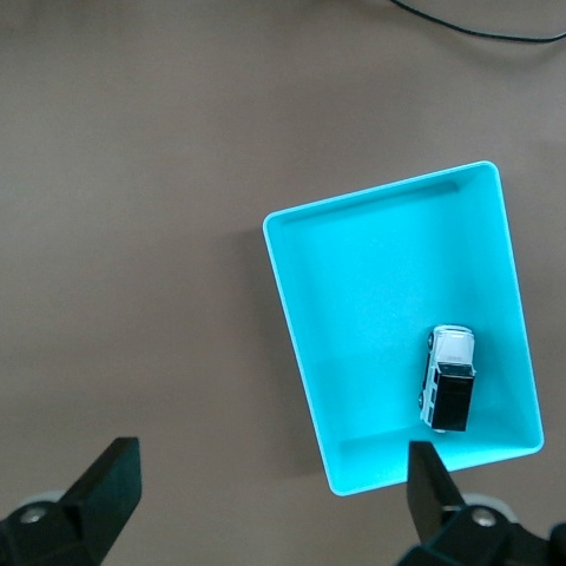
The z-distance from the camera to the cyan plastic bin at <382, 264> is 22.5 inches.
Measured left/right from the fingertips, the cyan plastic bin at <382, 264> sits 4.2 inches to the right.
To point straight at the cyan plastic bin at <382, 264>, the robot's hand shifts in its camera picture up.
